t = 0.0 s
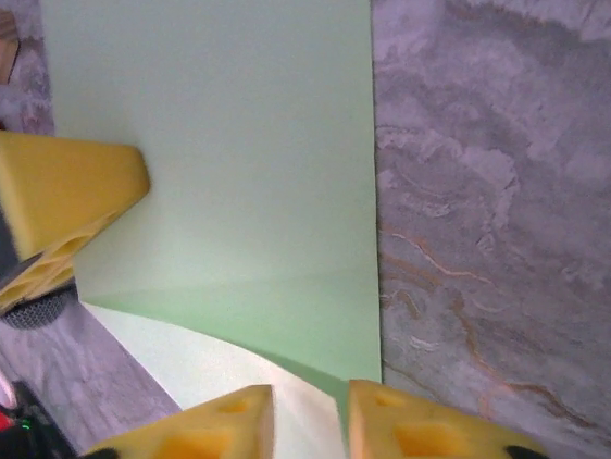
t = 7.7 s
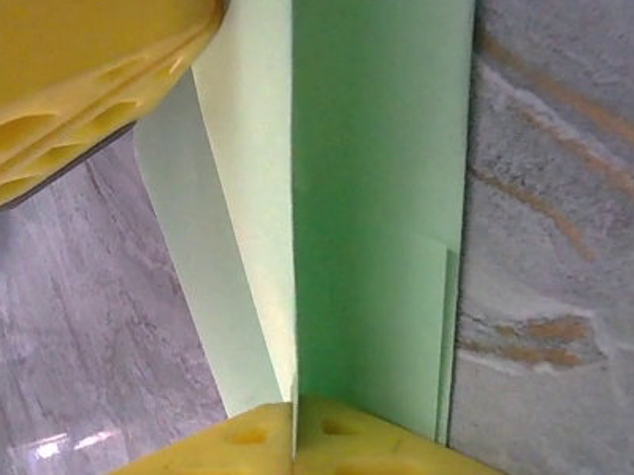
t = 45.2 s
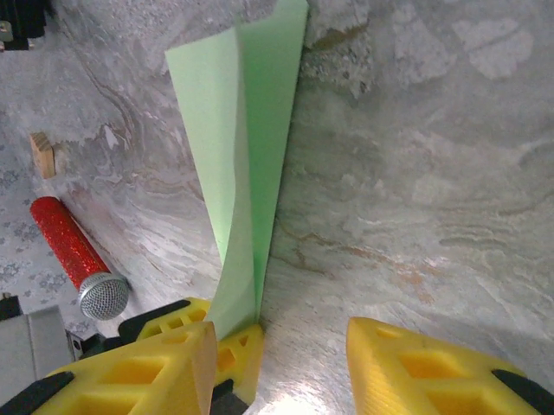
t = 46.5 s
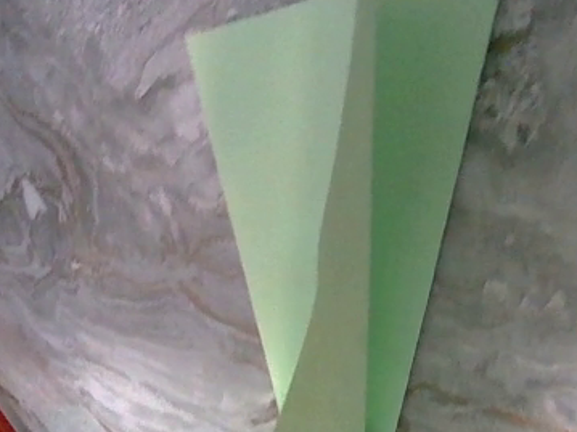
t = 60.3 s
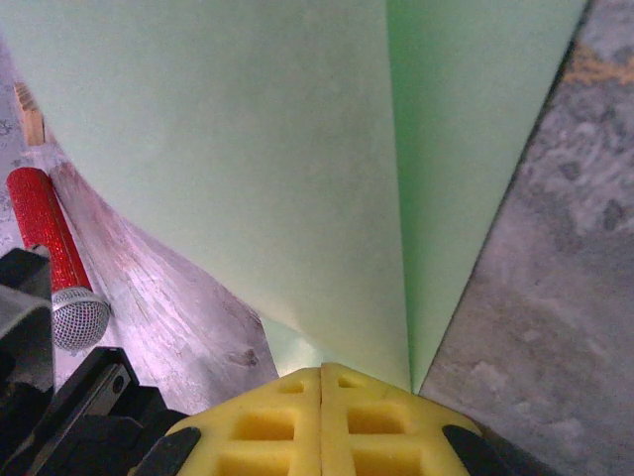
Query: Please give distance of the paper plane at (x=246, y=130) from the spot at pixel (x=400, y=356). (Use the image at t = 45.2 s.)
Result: The actual distance between the paper plane at (x=246, y=130) and the spot at pixel (x=400, y=356) is close to 9.9 centimetres.
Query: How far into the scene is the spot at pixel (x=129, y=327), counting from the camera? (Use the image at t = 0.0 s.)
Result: Relative to the camera, the spot at pixel (x=129, y=327) sits at a depth of 23.9 centimetres.
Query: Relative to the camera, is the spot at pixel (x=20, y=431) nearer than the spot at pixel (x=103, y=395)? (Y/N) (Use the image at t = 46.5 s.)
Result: N.
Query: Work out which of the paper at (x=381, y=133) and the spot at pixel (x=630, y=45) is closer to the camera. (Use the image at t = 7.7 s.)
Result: Between the paper at (x=381, y=133) and the spot at pixel (x=630, y=45), the lens is nearest to the spot at pixel (x=630, y=45).
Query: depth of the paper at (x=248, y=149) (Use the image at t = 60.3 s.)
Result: The camera is separated from the paper at (x=248, y=149) by 7.9 centimetres.
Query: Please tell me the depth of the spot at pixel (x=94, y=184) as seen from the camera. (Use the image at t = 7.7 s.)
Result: Along the camera's viewing axis, the spot at pixel (x=94, y=184) is 17.6 centimetres out.
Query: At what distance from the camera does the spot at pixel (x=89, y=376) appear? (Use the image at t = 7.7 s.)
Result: The depth at the spot at pixel (x=89, y=376) is 19.4 centimetres.
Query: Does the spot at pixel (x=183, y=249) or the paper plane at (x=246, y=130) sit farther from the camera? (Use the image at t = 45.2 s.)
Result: Of the spot at pixel (x=183, y=249) and the paper plane at (x=246, y=130), the one with the larger depth is the spot at pixel (x=183, y=249).
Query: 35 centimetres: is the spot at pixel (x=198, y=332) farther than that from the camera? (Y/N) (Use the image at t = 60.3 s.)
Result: N.
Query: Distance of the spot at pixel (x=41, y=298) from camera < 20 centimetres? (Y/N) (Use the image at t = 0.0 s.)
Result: N.
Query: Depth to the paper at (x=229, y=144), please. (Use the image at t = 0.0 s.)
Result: The camera is separated from the paper at (x=229, y=144) by 15.9 centimetres.
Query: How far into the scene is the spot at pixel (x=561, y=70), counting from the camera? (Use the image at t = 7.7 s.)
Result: The estimated depth of the spot at pixel (x=561, y=70) from the camera is 6.5 centimetres.
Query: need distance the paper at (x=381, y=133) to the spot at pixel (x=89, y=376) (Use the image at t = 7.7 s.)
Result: The vector from the paper at (x=381, y=133) to the spot at pixel (x=89, y=376) has a length of 14.9 centimetres.
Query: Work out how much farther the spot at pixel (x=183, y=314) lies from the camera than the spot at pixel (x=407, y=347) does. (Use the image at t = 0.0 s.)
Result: The camera's distance to the spot at pixel (x=183, y=314) is greater than its distance to the spot at pixel (x=407, y=347) by 7.8 centimetres.
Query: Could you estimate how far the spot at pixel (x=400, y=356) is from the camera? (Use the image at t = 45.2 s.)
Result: The distance between the lens and the spot at pixel (x=400, y=356) is 7.0 centimetres.
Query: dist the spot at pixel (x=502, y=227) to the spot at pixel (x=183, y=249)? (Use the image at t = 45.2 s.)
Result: A straight line from the spot at pixel (x=502, y=227) to the spot at pixel (x=183, y=249) would be 19.8 centimetres long.
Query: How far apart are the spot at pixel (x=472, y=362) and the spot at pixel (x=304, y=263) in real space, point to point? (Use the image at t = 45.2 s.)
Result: Measured point to point, the spot at pixel (x=472, y=362) and the spot at pixel (x=304, y=263) are 8.9 centimetres apart.
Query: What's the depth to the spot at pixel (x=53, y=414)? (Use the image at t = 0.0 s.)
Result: The picture puts the spot at pixel (x=53, y=414) at a depth of 41.4 centimetres.
